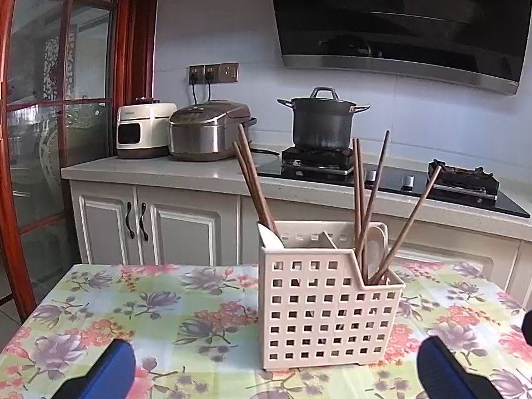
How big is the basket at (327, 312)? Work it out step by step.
Physical span: about 16.1 cm
Edge pixels: (331, 222), (331, 364)
Apparent span = 364 - 222 = 142 px
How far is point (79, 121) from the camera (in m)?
1.332
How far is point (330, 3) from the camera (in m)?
0.949
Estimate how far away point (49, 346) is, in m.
0.358
